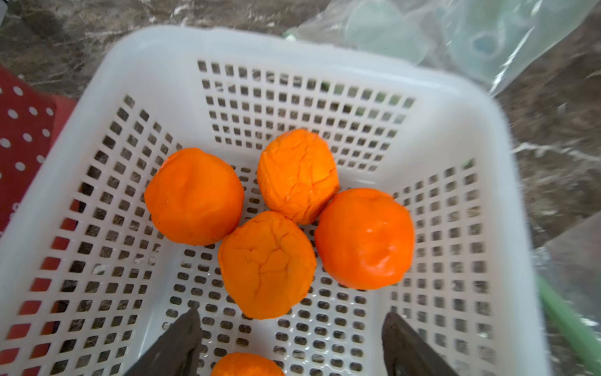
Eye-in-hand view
The point at column 148, row 344 appears at a camera distance of 17.8 centimetres.
The point at column 268, row 285 has a depth from the camera of 14.4 centimetres.
From the lens, the point at column 315, row 208 is about 18.0 centimetres away.
